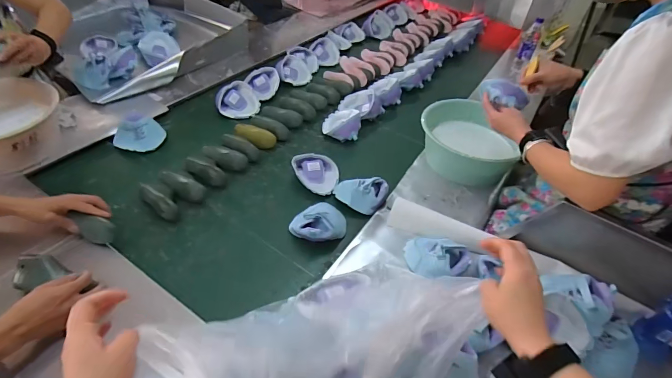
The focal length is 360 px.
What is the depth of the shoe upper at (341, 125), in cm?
117.2
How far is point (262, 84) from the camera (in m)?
1.250
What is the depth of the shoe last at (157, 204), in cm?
87.5
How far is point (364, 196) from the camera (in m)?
0.911
